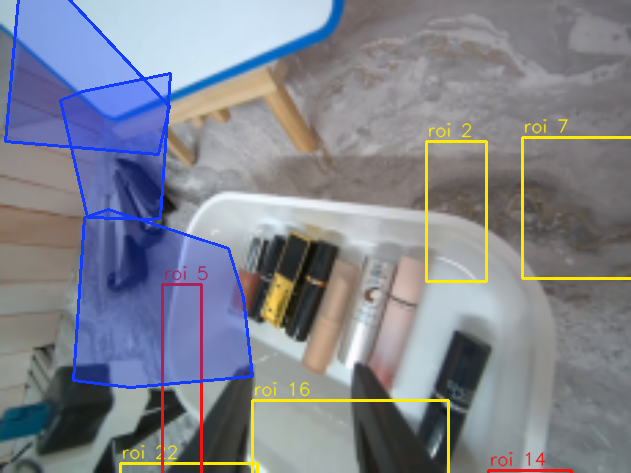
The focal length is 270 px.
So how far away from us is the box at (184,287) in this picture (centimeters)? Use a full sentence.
From the lens, the box at (184,287) is about 22.7 centimeters away.

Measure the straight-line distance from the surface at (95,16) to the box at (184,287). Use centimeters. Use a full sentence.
The distance from the surface at (95,16) to the box at (184,287) is 20.1 centimeters.

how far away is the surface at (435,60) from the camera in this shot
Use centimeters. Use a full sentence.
From where the picture was taken, the surface at (435,60) is about 20.4 centimeters away.

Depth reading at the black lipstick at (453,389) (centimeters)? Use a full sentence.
The distance from the camera to the black lipstick at (453,389) is 15.8 centimeters.

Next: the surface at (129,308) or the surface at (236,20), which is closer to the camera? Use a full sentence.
The nearer to the camera, of the surface at (129,308) and the surface at (236,20), is the surface at (236,20).

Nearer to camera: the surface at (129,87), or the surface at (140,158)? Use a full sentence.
Of the surface at (129,87) and the surface at (140,158), the lower depth value goes to the surface at (129,87).

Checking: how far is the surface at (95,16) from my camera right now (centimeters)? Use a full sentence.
The surface at (95,16) lies at roughly 18.4 centimeters from the camera.

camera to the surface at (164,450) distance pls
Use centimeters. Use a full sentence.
Seen from the camera, the surface at (164,450) lies at a depth of 30.8 centimeters.

